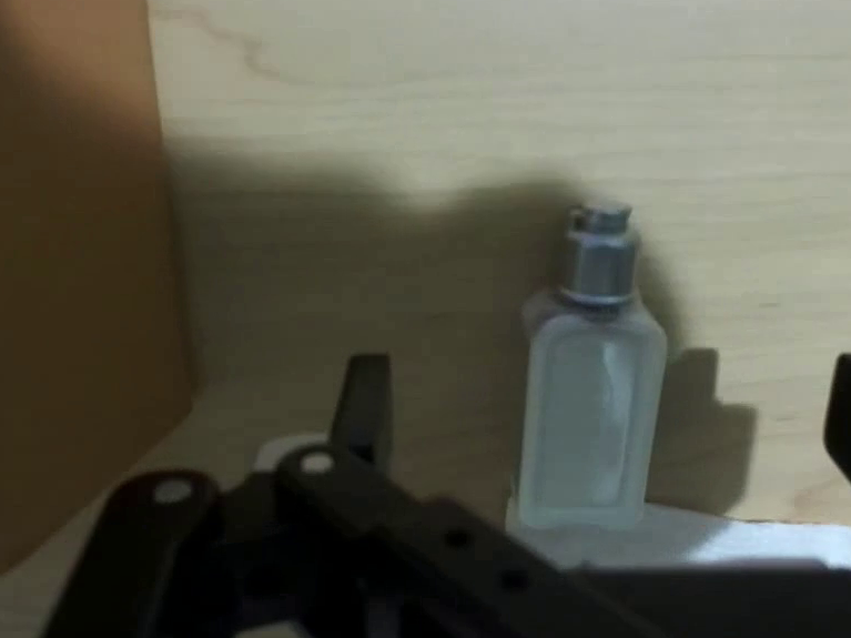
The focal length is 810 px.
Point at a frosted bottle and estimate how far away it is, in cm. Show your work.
Location: (585, 424)
Opposite edges: (582, 525), (605, 204)
Apparent span = sqrt((605 - 582)^2 + (525 - 204)^2) = 322 px
Actual span ≈ 7.7 cm
Distance = focal length * actual span / apparent span = 810 * 7.7 / 322 = 19.4 cm
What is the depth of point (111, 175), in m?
0.166
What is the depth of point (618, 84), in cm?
18.1
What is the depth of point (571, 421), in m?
0.185
